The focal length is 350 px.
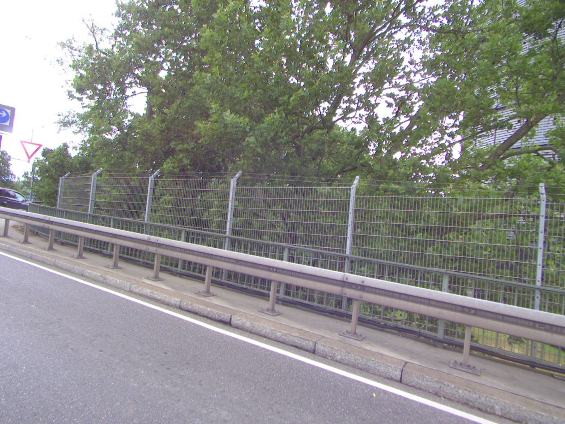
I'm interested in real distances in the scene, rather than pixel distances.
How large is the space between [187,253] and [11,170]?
5255 cm

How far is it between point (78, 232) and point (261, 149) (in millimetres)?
4609

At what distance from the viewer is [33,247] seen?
8799 mm

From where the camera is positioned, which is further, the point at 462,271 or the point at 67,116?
the point at 67,116

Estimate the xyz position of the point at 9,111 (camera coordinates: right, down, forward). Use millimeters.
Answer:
(-10932, -3887, 13694)

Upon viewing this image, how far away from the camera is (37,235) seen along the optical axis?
11.4 metres

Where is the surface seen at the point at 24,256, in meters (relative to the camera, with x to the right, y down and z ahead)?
(-6.06, 1.00, 7.96)

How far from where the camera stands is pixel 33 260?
7682 mm

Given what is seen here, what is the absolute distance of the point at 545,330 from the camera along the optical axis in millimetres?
3726

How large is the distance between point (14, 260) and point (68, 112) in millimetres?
14769

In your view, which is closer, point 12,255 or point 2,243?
point 12,255

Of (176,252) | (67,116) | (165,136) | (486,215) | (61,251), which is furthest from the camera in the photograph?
(67,116)

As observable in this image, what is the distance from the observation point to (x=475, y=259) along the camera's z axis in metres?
5.56

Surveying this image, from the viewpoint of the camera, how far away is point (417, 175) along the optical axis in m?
7.13

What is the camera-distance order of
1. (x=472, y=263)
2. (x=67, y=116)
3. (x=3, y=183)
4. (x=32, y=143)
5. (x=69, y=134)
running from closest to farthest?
1. (x=472, y=263)
2. (x=32, y=143)
3. (x=67, y=116)
4. (x=69, y=134)
5. (x=3, y=183)

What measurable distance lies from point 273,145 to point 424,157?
10.9ft

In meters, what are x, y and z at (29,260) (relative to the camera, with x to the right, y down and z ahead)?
(-5.73, 1.07, 7.68)

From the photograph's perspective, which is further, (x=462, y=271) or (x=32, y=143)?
(x=32, y=143)

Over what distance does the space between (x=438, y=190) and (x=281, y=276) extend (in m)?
3.54

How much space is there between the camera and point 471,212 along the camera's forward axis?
559cm

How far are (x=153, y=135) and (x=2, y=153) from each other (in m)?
43.0

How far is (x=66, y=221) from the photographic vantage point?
32.6ft

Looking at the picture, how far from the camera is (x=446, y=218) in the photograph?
5830 mm
